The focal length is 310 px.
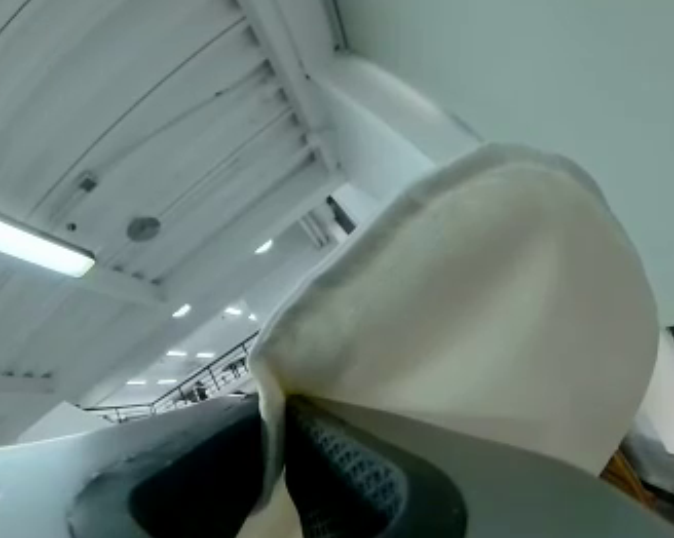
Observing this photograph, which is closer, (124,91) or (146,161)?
(124,91)

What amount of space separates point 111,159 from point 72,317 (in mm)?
1653

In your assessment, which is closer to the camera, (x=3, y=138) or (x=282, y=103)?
(x=3, y=138)

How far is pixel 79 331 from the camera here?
7.536ft

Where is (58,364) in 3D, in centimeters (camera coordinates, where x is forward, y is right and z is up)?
(246.5, -291.1, -109.5)

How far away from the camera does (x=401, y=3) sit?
0.868 m

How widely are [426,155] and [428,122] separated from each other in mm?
161

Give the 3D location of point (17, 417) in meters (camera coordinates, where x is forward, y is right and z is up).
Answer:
(2.381, -3.729, -1.924)

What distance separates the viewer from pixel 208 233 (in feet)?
7.951

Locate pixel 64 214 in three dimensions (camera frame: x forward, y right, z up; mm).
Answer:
(1411, -1613, 313)

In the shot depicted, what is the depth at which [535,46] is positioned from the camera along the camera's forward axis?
0.631 metres

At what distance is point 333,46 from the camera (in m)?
1.406

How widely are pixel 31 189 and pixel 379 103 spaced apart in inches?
73.27

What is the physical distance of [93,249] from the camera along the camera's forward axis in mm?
1755

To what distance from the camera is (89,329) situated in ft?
7.815

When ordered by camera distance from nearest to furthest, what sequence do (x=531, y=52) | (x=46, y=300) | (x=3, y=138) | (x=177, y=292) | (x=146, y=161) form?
1. (x=531, y=52)
2. (x=3, y=138)
3. (x=146, y=161)
4. (x=46, y=300)
5. (x=177, y=292)

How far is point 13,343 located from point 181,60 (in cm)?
277.2

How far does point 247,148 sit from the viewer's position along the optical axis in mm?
1969

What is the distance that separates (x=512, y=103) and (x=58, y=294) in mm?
2938

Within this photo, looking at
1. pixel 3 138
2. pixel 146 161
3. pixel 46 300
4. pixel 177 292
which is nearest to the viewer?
pixel 3 138

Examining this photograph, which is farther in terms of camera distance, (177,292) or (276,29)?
(177,292)

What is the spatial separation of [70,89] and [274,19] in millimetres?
1016

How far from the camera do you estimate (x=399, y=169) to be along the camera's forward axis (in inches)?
59.27
